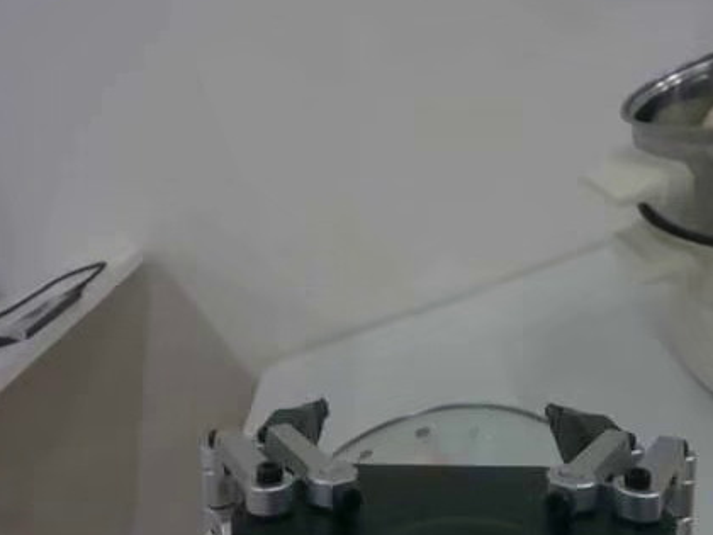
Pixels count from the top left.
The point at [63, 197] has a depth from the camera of 71.3 cm.
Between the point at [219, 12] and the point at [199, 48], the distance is 4.5 cm.
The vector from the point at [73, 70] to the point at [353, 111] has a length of 31.3 cm.
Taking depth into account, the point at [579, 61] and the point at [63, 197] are 63.0 cm apart.
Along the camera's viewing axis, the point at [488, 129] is 64.6 cm out.
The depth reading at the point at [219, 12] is 62.3 cm.
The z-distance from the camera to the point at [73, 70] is 65.7 cm.
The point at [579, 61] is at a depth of 61.0 cm.
